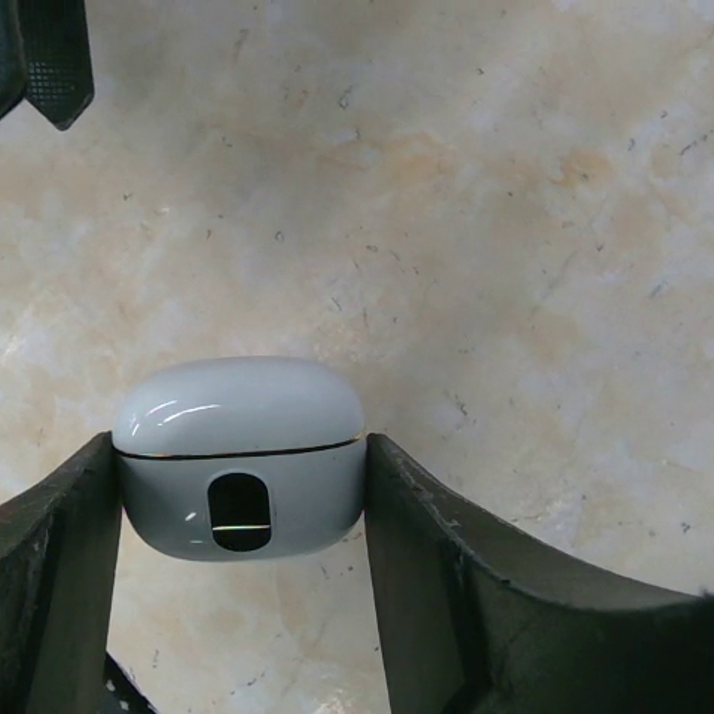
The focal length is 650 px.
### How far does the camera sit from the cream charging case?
The cream charging case sits about 12.5 cm away.

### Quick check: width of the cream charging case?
Somewhere near 4.9 cm.

